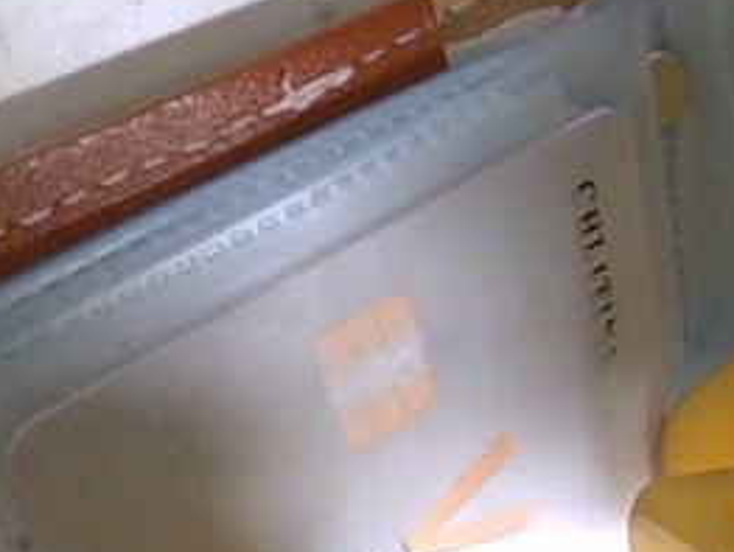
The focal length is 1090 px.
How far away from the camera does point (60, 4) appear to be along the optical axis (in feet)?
0.229

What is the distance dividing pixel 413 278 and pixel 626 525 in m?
0.039

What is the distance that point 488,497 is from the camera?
0.306ft

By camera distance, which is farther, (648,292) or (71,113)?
(648,292)

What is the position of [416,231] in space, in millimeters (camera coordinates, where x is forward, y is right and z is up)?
(81, 4, 3)

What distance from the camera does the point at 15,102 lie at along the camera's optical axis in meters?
0.070

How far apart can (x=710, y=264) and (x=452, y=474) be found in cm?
3.2

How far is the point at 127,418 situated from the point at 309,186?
0.80 inches

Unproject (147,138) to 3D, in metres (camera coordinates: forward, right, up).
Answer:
(0.072, -0.015, 0.009)

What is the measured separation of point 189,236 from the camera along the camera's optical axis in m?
0.073

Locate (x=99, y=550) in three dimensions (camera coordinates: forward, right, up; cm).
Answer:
(7.5, -1.9, -1.9)

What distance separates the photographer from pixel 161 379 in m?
0.074

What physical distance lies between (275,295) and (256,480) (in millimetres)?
14

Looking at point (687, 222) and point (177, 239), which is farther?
point (687, 222)

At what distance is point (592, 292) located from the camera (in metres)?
0.093

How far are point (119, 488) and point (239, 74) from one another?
0.030 metres

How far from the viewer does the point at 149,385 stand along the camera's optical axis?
7.4cm

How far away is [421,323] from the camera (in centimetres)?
8.4

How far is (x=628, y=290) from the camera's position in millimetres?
95
